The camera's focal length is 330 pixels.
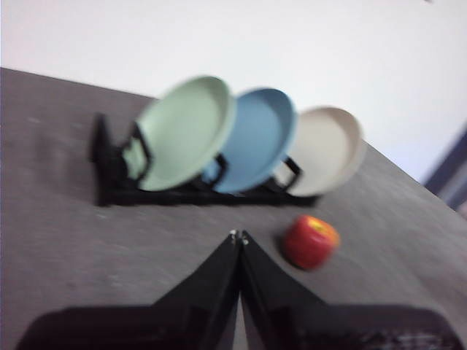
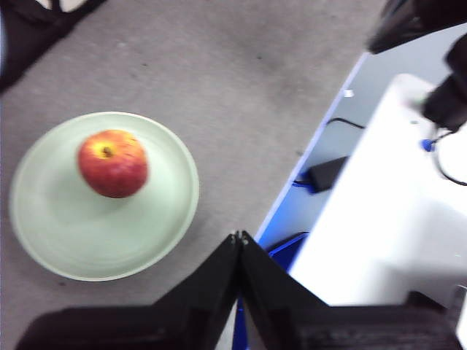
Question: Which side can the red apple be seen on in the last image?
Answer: Left.

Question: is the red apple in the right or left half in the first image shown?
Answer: Right.

